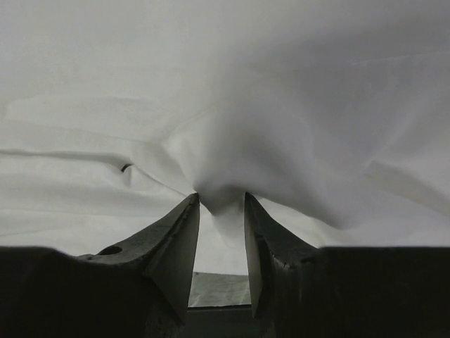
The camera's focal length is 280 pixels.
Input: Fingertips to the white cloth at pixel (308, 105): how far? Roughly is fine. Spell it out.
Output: three inches
